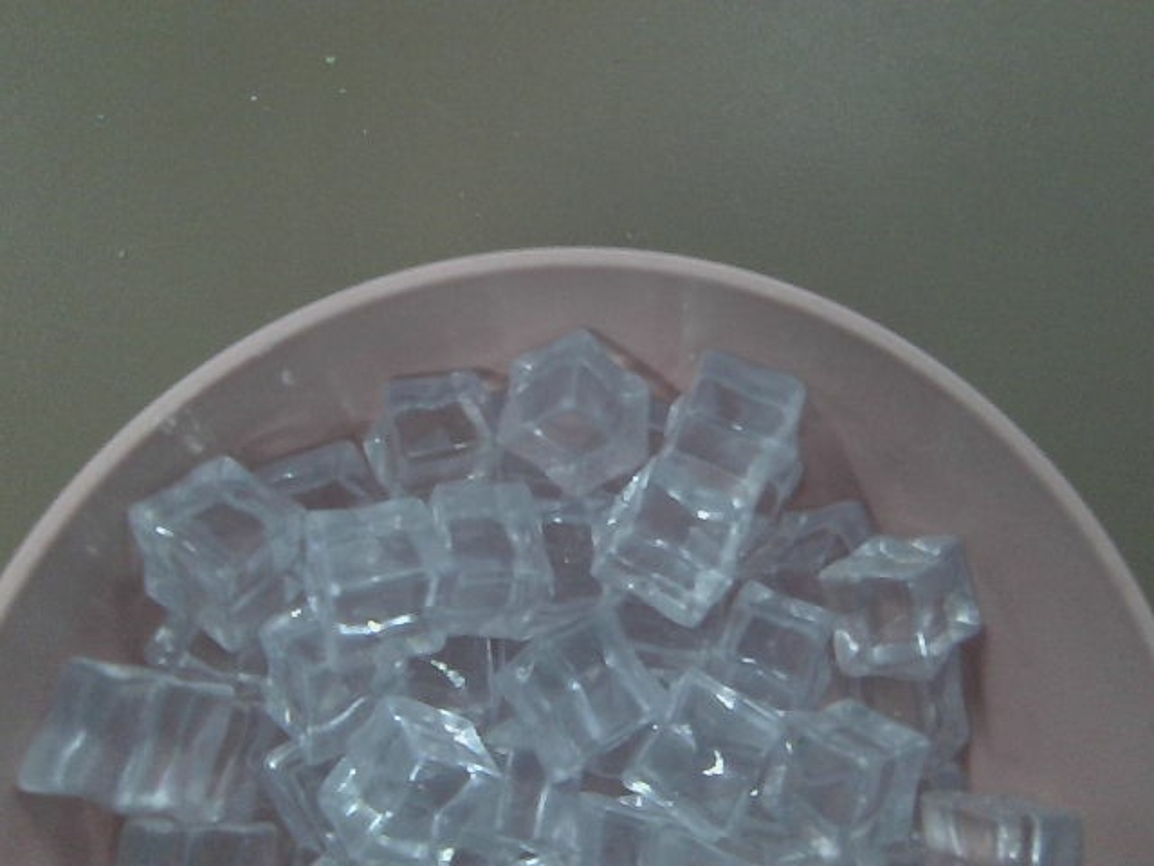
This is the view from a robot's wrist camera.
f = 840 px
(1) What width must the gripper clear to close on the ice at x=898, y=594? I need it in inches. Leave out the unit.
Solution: 1.1
